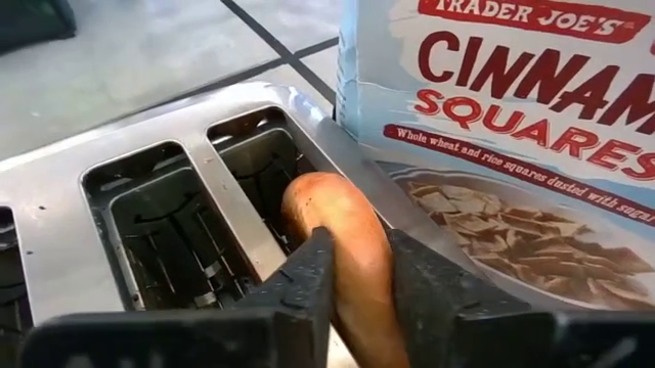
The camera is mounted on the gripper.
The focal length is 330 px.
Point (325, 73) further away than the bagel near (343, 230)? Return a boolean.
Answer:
True
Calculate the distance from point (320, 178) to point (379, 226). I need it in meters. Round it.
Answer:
0.03 meters
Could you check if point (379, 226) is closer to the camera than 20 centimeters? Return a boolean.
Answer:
True
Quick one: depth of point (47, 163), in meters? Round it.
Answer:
0.13 meters
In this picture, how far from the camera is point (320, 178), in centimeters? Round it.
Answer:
13 centimeters
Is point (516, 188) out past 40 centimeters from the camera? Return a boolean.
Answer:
False
